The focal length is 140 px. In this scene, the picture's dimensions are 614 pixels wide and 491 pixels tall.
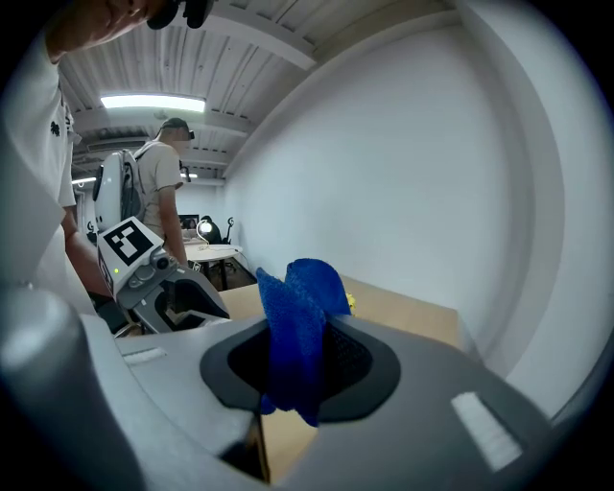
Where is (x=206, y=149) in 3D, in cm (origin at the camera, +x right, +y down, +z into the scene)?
(-253.2, -232.5, 286.5)

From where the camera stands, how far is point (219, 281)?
2.22 metres

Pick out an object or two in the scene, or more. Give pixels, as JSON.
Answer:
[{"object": "person", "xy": [161, 182]}]

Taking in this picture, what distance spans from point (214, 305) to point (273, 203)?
162.0 centimetres

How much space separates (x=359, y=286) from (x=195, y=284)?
0.86m

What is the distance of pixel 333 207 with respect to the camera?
104.6 centimetres

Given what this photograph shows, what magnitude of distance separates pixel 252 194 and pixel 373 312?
2.21 metres

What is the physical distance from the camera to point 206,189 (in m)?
3.79

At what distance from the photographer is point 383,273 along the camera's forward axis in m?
0.80

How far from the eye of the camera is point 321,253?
3.856ft

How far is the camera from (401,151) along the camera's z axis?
64.6 cm

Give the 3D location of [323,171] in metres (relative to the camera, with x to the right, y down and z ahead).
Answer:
(0.131, -0.555, 1.079)

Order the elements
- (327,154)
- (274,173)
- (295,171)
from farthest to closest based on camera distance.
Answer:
(274,173) > (295,171) > (327,154)

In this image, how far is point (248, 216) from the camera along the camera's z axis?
7.552 ft

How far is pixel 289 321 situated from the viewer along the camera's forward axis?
0.08 metres

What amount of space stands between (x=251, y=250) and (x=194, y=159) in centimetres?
294.6

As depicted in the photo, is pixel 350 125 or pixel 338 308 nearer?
pixel 338 308

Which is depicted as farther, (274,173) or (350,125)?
(274,173)
